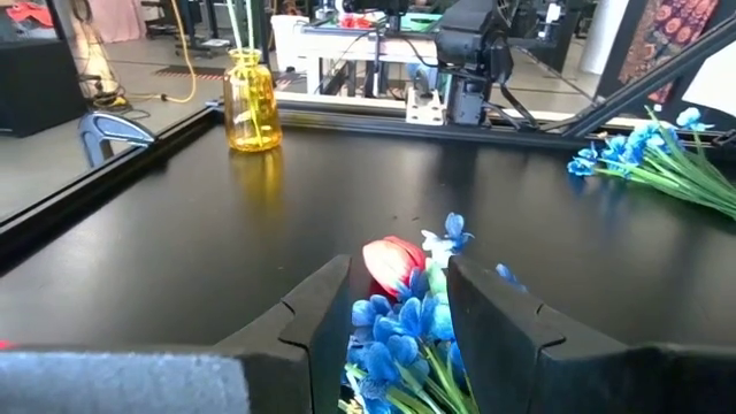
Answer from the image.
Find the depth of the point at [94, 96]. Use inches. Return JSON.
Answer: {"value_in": 132}
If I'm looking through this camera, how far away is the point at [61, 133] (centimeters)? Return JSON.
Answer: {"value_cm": 272}
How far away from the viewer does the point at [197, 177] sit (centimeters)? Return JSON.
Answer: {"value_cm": 39}
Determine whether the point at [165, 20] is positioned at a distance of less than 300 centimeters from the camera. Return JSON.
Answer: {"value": false}
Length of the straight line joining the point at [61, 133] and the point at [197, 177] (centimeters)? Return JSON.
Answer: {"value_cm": 318}
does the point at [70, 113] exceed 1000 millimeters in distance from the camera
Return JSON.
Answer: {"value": true}
